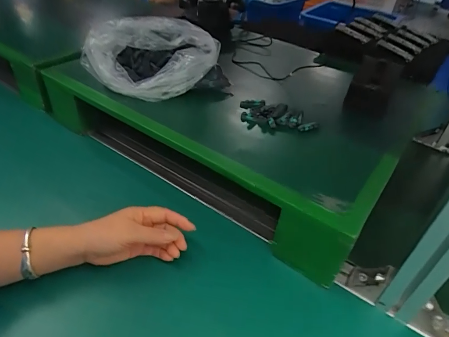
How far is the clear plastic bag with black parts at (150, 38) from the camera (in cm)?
58.5
